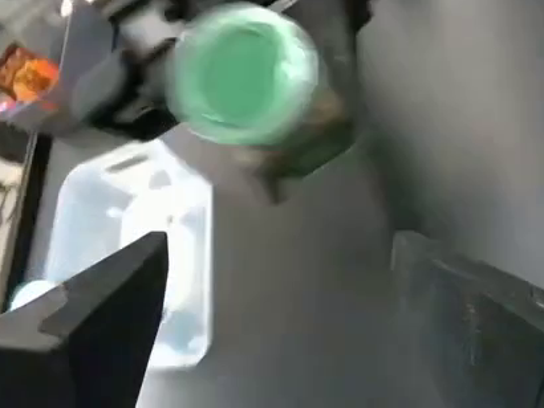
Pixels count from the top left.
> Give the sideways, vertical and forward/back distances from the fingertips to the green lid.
9mm left, then 42mm up, then 40mm forward
